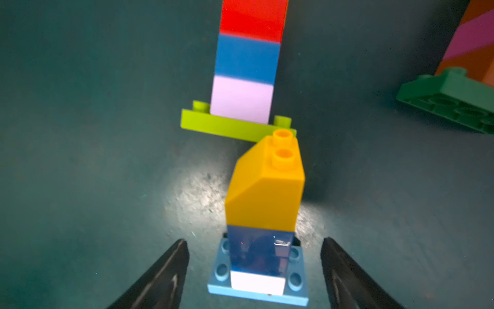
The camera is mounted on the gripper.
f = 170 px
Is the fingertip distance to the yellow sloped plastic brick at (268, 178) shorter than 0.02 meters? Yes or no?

No

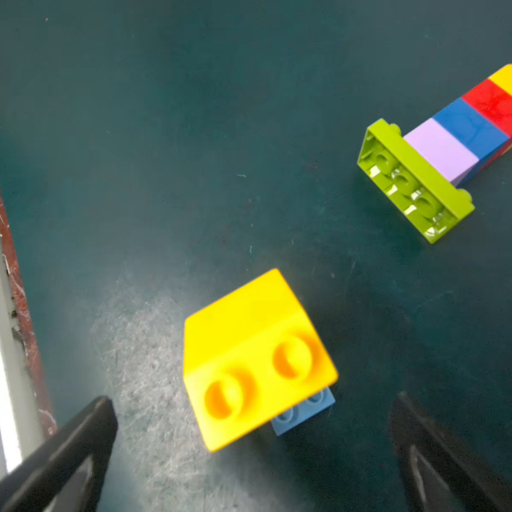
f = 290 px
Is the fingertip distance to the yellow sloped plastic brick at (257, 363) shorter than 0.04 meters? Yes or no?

Yes

